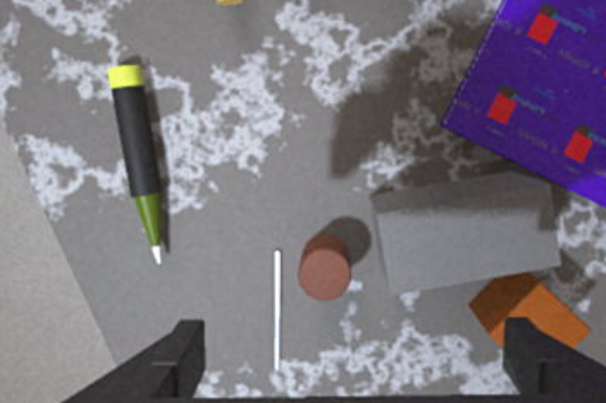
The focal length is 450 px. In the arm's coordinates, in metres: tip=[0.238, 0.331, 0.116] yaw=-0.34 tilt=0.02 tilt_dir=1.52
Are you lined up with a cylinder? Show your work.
Cylinder: at (324, 267)
Where the gripper would land: (345, 240)
Gap right in the picture ≈ -0.013 m
Gap up in the picture ≈ -0.007 m
Picture right, in the arm's axes = (cos(yaw), sin(yaw)) = (cos(-0.34), sin(-0.34)) = (0.943, -0.333)
Picture up, in the arm's axes = (-sin(yaw), cos(yaw)) = (0.333, 0.943)
Move = gap right · picture right + gap up · picture up = -0.013 · (0.943, -0.333) + (-0.007) · (0.333, 0.943) = (-0.015, -0.002) m
Target = tip + move = (0.238, 0.331) + (-0.015, -0.002) = (0.223, 0.329) m
Distance to move = √((-0.015)² + (-0.002)²) = 0.015 m
Lined up (within 0.02 m)? 0.015 < 0.02, so yes
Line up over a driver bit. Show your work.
Driver bit: at (278, 305)
Where the gripper would land: (345, 240)
Gap right in the picture ≈ -0.043 m
Gap up in the picture ≈ -0.043 m
Picture right, in the arm's axes = (cos(yaw), sin(yaw)) = (cos(-0.34), sin(-0.34)) = (0.943, -0.333)
Picture up, in the arm's axes = (-sin(yaw), cos(yaw)) = (0.333, 0.943)
Move = gap right · picture right + gap up · picture up = -0.043 · (0.943, -0.333) + (-0.043) · (0.333, 0.943) = (-0.055, -0.026) m
Target = tip + move = (0.238, 0.331) + (-0.055, -0.026) = (0.183, 0.305) m
Distance to move = √((-0.055)² + (-0.026)²) = 0.061 m
Lined up before moving (within 0.02 m)? 0.061 ≥ 0.02, so no
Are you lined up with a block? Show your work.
Block: at (463, 231)
Where the gripper would land: (345, 240)
Gap right in the picture ≈ 0.063 m
Gap up in the picture ≈ 0.021 m
Picture right, in the arm's axes = (cos(yaw), sin(yaw)) = (cos(-0.34), sin(-0.34)) = (0.943, -0.333)
Picture up, in the arm's axes = (-sin(yaw), cos(yaw)) = (0.333, 0.943)
Move = gap right · picture right + gap up · picture up = 0.063 · (0.943, -0.333) + 0.021 · (0.333, 0.943) = (0.066, -0.001) m
Target = tip + move = (0.238, 0.331) + (0.066, -0.001) = (0.304, 0.330) m
Distance to move = √(0.066² + (-0.001)²) = 0.066 m
Lined up (within 0.02 m)? 0.066 ≥ 0.02, so no
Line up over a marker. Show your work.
Marker: at (138, 148)
Where the gripper would land: (345, 240)
Gap right in the picture ≈ -0.125 m
Gap up in the picture ≈ 0.061 m
Picture right, in the arm's axes = (cos(yaw), sin(yaw)) = (cos(-0.34), sin(-0.34)) = (0.943, -0.333)
Picture up, in the arm's axes = (-sin(yaw), cos(yaw)) = (0.333, 0.943)
Move = gap right · picture right + gap up · picture up = -0.125 · (0.943, -0.333) + 0.061 · (0.333, 0.943) = (-0.098, 0.099) m
Target = tip + move = (0.238, 0.331) + (-0.098, 0.099) = (0.140, 0.430) m
Distance to move = √((-0.098)² + 0.099²) = 0.139 m
Lined up before moving (within 0.02 m)? 0.139 ≥ 0.02, so no
